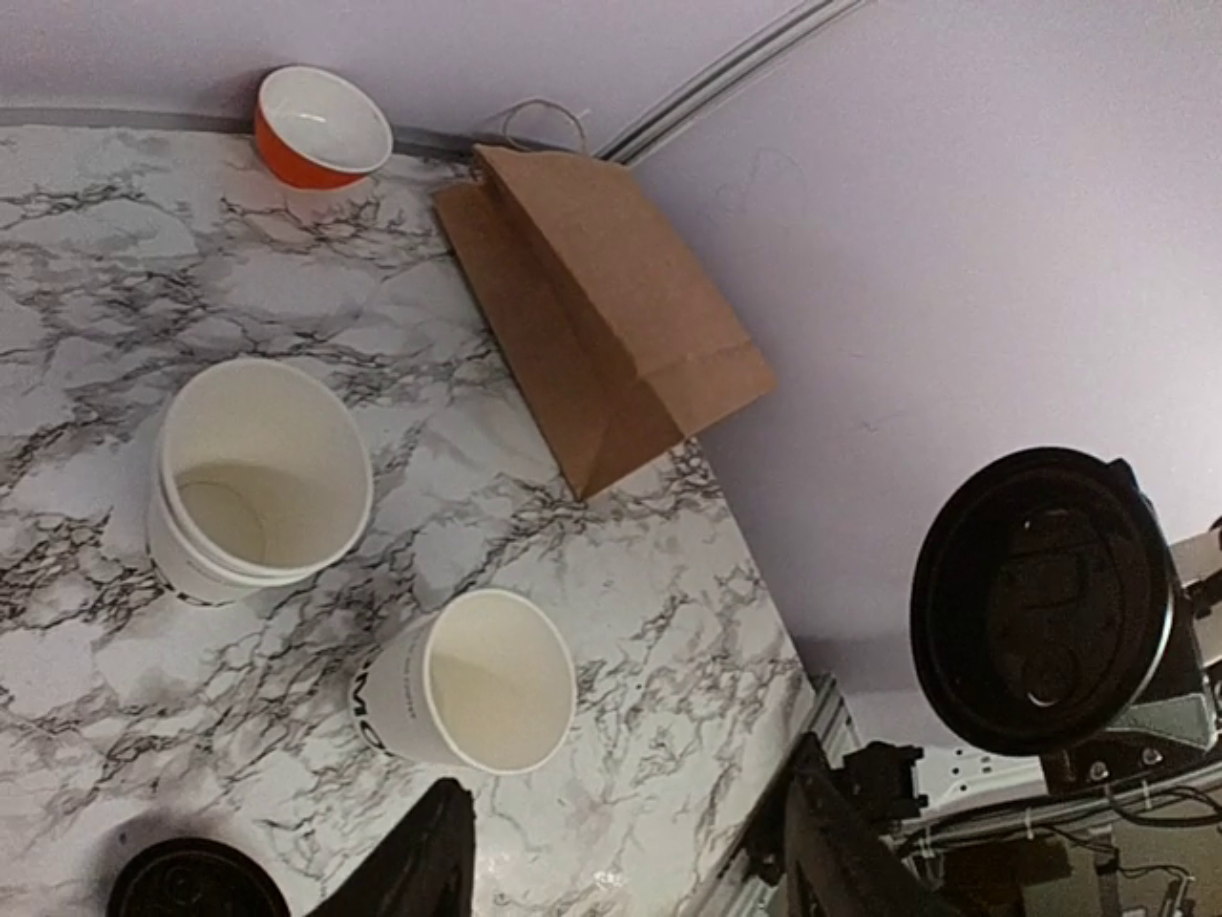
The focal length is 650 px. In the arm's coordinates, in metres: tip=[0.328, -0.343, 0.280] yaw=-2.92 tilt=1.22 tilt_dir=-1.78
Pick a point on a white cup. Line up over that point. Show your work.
White cup: at (472, 688)
Where the gripper would land: (217, 795)
Error right in the image ≈ 0.112 m
Error up in the image ≈ 0.079 m
Image right, in the arm's axes = (cos(yaw), sin(yaw)) = (cos(-2.92), sin(-2.92)) = (-0.976, -0.220)
Image up, in the arm's axes = (-sin(yaw), cos(yaw)) = (0.220, -0.976)
Move = error right * image right + error up * image up = 0.112 * (-0.976, -0.220) + 0.079 * (0.220, -0.976) = (-0.092, -0.102) m
New position = tip + move = (0.328, -0.343) + (-0.092, -0.102) = (0.236, -0.445) m
Distance to move = sqrt((-0.092)^2 + (-0.102)^2) = 0.137 m
Lined up to begin with (within 0.02 m)? 0.137 >= 0.02, so no
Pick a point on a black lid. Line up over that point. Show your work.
Black lid: at (1045, 581)
Where the gripper would land: (217, 795)
Error right in the image ≈ 0.122 m
Error up in the image ≈ 0.056 m
Image right, in the arm's axes = (cos(yaw), sin(yaw)) = (cos(-2.92), sin(-2.92)) = (-0.976, -0.220)
Image up, in the arm's axes = (-sin(yaw), cos(yaw)) = (0.220, -0.976)
Move = error right * image right + error up * image up = 0.122 * (-0.976, -0.220) + 0.056 * (0.220, -0.976) = (-0.107, -0.081) m
New position = tip + move = (0.328, -0.343) + (-0.107, -0.081) = (0.221, -0.424) m
Distance to move = sqrt((-0.107)^2 + (-0.081)^2) = 0.134 m
Lined up to begin with (within 0.02 m)? 0.134 >= 0.02, so no
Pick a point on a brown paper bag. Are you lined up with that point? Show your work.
Brown paper bag: at (631, 354)
Where the gripper would land: (217, 795)
Error right in the image ≈ 0.181 m
Error up in the image ≈ 0.331 m
Image right, in the arm's axes = (cos(yaw), sin(yaw)) = (cos(-2.92), sin(-2.92)) = (-0.976, -0.220)
Image up, in the arm's axes = (-sin(yaw), cos(yaw)) = (0.220, -0.976)
Move = error right * image right + error up * image up = 0.181 * (-0.976, -0.220) + 0.331 * (0.220, -0.976) = (-0.104, -0.363) m
New position = tip + move = (0.328, -0.343) + (-0.104, -0.363) = (0.224, -0.706) m
Distance to move = sqrt((-0.104)^2 + (-0.363)^2) = 0.378 m
Lined up (within 0.02 m)? 0.378 >= 0.02, so no
